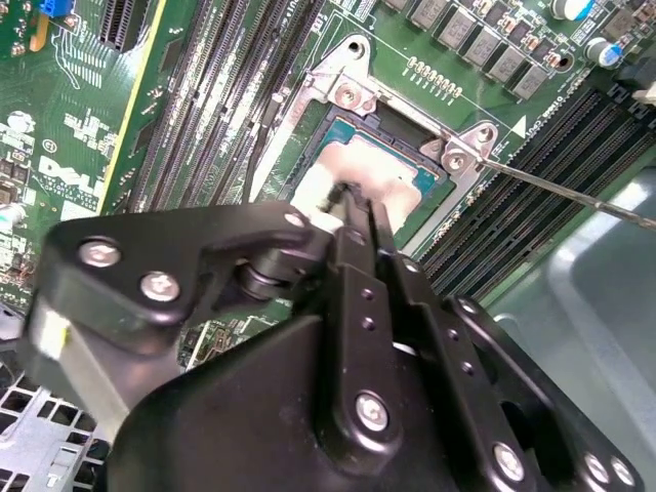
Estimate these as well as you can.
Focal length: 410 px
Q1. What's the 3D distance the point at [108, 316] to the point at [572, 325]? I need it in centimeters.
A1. about 16.3 centimeters

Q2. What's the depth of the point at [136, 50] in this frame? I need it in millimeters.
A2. about 135 millimeters

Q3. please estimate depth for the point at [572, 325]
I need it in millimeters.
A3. about 159 millimeters

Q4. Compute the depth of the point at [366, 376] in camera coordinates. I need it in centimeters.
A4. about 7.0 centimeters

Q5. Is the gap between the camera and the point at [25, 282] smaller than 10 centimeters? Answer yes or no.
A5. no

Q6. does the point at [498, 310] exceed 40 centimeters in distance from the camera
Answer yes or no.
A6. no

